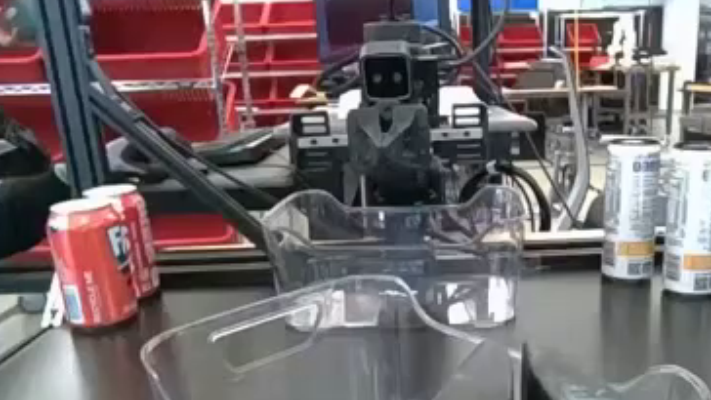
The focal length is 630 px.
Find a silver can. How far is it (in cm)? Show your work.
Position in the image: (633, 153)
Opposite edges: (604, 207), (653, 211)
Size in pixels = √((653 − 604)² + (211 − 207)²) = 49 px
Physical size ≈ 5.3 cm
Distance from the camera = focal length × physical size ÷ size in pixels = 630 × 5.3 ÷ 49 = 68.1 cm
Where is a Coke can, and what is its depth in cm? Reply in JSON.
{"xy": [86, 231], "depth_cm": 60.7}
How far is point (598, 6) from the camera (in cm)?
433.9
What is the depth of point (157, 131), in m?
0.771
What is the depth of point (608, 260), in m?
0.719
